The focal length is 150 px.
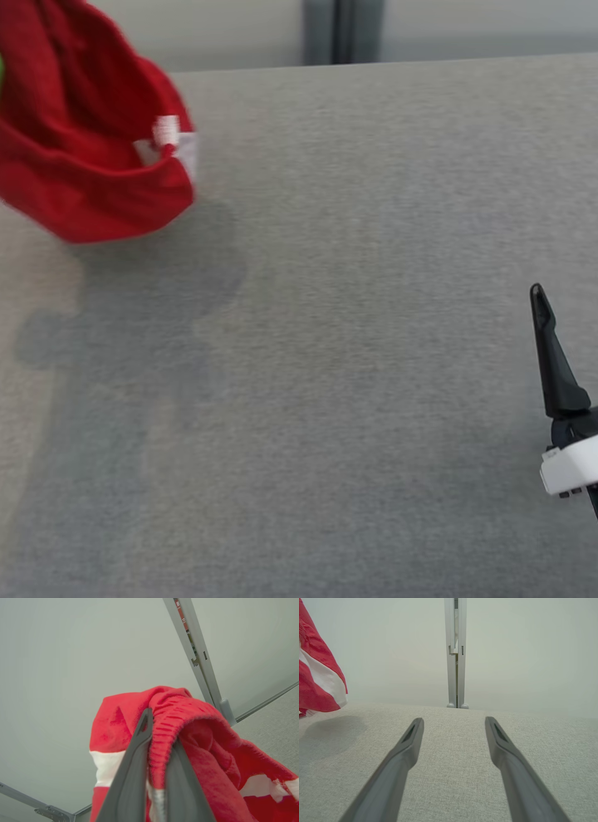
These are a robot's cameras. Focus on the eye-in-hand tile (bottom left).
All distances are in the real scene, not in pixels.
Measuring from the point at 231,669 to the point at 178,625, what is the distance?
0.292 metres

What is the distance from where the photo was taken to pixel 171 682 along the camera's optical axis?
1.933 feet

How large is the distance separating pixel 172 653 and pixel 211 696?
27.5cm

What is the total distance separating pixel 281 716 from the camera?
1.289 ft

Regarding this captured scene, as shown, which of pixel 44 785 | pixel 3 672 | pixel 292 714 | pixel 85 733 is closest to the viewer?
pixel 292 714

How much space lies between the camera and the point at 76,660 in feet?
1.576

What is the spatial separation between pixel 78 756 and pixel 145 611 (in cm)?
64.1

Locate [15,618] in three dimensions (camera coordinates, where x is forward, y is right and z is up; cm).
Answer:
(38.5, -36.1, 24.9)

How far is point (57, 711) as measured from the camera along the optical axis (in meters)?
0.559

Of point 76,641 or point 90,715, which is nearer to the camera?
point 76,641

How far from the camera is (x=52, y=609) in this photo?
0.395 metres

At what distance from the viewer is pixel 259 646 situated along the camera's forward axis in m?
0.581

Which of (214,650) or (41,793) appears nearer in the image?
(214,650)

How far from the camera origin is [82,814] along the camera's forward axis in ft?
2.853

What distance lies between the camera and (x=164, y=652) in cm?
52.4

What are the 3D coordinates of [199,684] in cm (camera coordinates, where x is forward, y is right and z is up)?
(61.9, 20.5, 10.8)

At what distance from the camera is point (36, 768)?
26.57 inches

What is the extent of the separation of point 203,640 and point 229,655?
0.135 m

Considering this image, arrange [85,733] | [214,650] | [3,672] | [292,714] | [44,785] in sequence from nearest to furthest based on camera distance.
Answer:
1. [292,714]
2. [3,672]
3. [214,650]
4. [85,733]
5. [44,785]

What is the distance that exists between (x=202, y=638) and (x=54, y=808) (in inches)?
43.12

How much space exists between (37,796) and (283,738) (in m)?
1.055

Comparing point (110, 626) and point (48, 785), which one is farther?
point (48, 785)

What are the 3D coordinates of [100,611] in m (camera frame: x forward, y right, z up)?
(0.416, -0.138, 0.281)
